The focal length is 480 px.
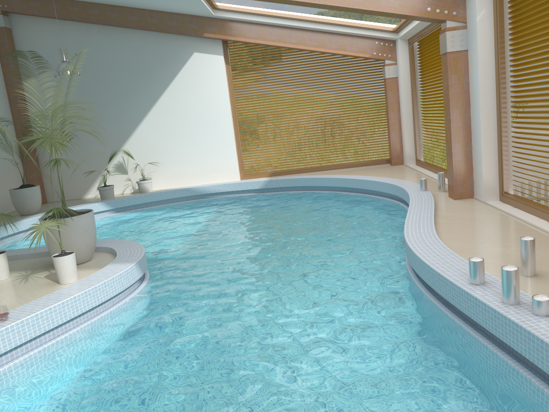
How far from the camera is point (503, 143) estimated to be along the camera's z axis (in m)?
6.62

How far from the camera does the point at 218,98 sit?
12.4 meters

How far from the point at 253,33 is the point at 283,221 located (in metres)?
5.68

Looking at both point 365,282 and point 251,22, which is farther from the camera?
point 251,22

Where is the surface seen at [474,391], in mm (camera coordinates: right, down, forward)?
(1247, 1157, 2969)

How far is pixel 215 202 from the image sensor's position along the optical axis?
11413 millimetres

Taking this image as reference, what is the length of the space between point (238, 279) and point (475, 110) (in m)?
4.20

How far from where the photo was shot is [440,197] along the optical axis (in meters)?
7.61

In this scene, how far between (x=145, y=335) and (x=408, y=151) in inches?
355

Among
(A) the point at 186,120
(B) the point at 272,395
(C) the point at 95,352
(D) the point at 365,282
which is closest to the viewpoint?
(B) the point at 272,395

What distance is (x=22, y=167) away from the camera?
41.7 feet

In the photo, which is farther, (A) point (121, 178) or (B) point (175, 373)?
(A) point (121, 178)

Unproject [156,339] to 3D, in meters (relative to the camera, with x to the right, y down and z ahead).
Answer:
(-1.06, 1.20, 4.25)

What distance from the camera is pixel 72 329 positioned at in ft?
15.4

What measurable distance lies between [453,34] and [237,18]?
6120 mm

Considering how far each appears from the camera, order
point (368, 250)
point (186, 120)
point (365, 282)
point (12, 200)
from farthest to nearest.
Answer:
1. point (186, 120)
2. point (12, 200)
3. point (368, 250)
4. point (365, 282)

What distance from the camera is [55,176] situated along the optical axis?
42.8ft

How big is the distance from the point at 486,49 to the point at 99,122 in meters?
9.76

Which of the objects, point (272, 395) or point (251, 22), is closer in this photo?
point (272, 395)

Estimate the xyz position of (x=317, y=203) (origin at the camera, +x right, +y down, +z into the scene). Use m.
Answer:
(0.87, -0.05, 9.74)

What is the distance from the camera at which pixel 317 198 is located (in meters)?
10.3

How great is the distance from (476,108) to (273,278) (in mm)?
3873

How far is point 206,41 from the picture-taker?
12162mm
